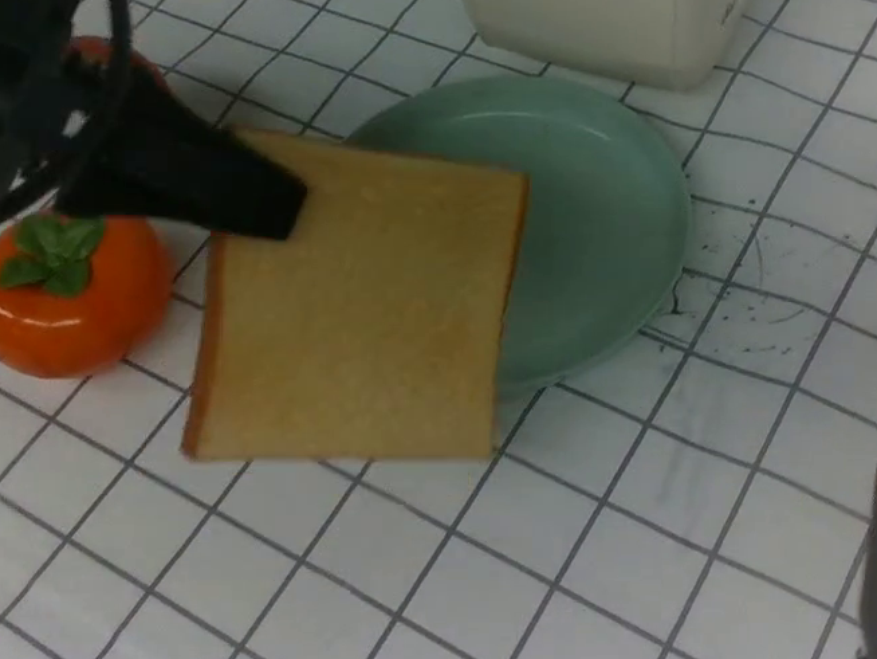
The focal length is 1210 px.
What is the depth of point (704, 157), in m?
0.598
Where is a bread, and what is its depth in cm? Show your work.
Location: (354, 317)
Endpoints: (335, 458), (378, 154)
Apparent size = sqrt((378 - 335)^2 + (458 - 154)^2) = 307 px
True size: about 11.1 cm
Distance from the camera = focal length * true size / apparent size = 1210 * 11.1 / 307 = 43.7 cm
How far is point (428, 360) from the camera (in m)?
0.441
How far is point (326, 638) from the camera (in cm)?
47.6
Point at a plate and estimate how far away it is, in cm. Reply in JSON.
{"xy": [538, 126], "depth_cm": 61.8}
